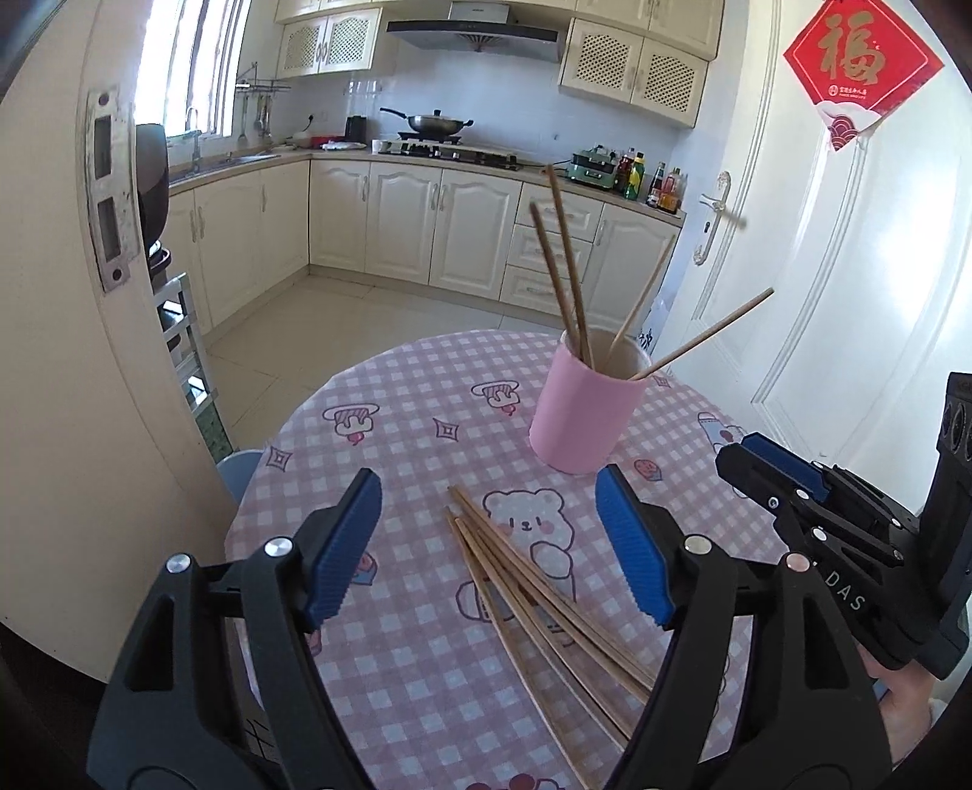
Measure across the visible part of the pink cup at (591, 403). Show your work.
True span ≈ 7.5 cm
Opposite edges: (544, 387), (630, 417)
Span in the image = √((630 − 544)² + (417 − 387)²) = 91 px
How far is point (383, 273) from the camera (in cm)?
204.0
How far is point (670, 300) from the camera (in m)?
1.221
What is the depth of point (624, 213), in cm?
159.6
